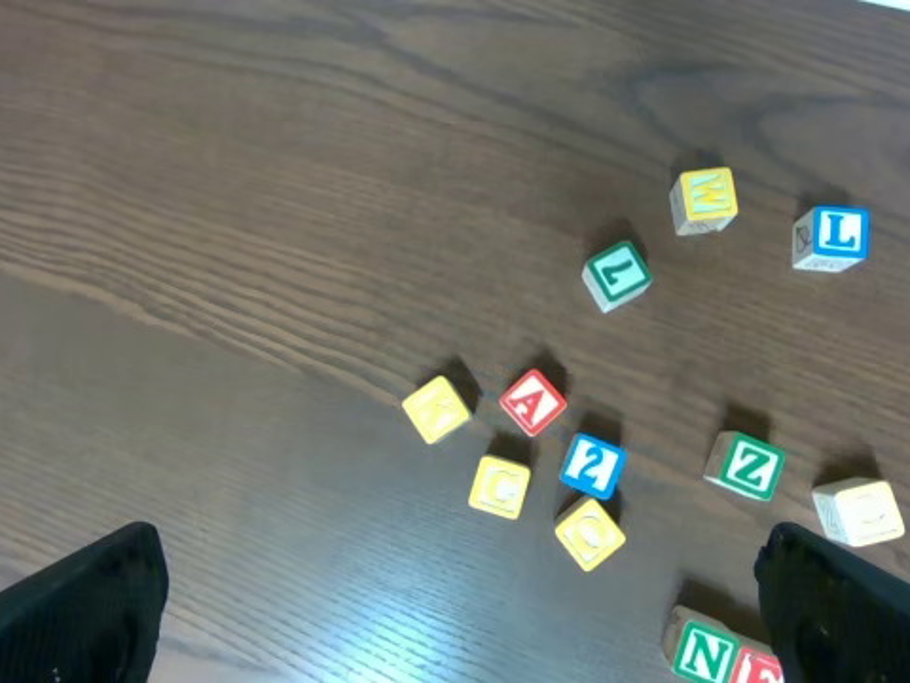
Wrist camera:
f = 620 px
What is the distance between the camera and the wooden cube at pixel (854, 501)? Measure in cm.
33.4 centimetres
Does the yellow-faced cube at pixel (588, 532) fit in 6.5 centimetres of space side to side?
yes
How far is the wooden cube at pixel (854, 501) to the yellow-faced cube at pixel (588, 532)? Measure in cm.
14.5 centimetres
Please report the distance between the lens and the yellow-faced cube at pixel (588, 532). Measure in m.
0.347 metres
